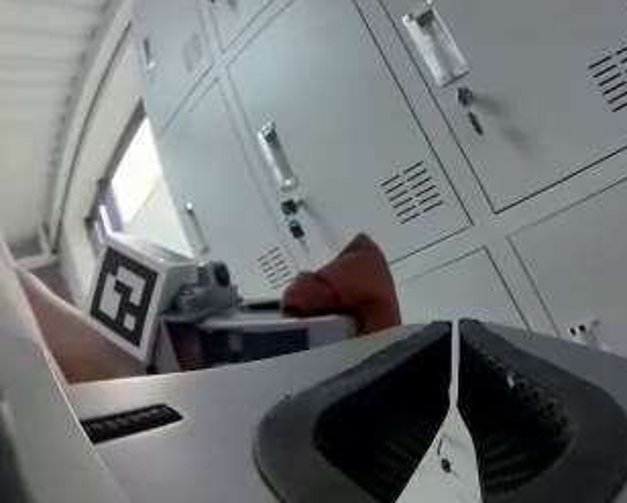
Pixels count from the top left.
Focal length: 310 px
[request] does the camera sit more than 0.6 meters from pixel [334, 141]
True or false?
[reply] false
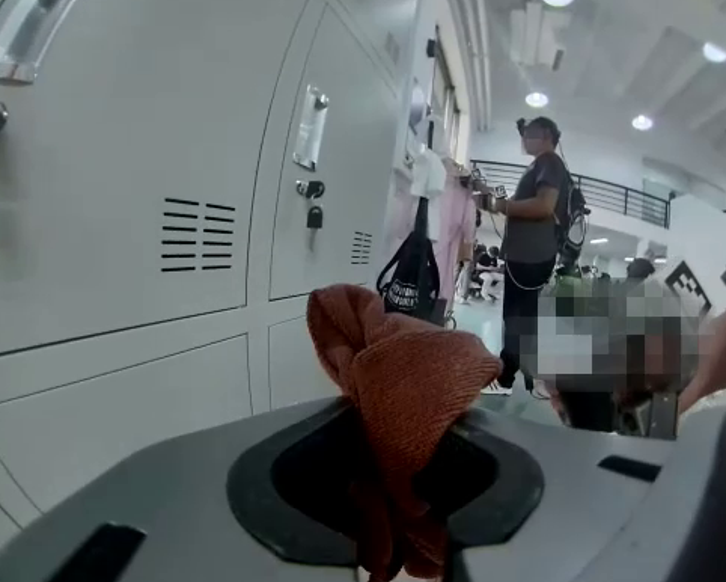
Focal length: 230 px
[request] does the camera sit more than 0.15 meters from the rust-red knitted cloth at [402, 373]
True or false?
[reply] false
